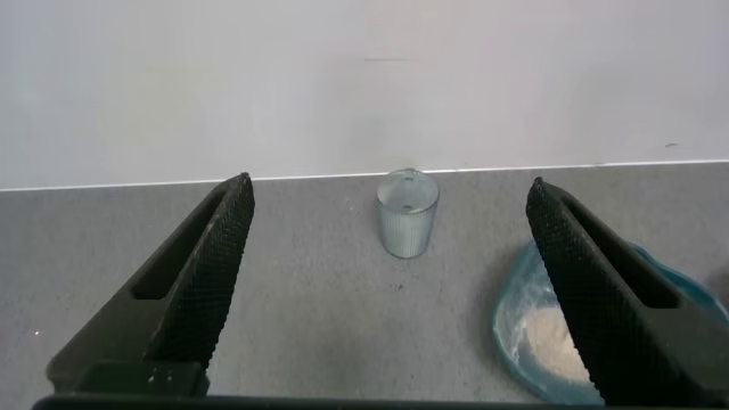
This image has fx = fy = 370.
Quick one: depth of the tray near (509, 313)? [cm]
43.2 cm.
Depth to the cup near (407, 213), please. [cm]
46.0 cm.
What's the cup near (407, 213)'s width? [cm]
7.3 cm.
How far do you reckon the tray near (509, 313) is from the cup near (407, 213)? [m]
0.169 m.
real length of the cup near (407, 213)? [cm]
12.8 cm.
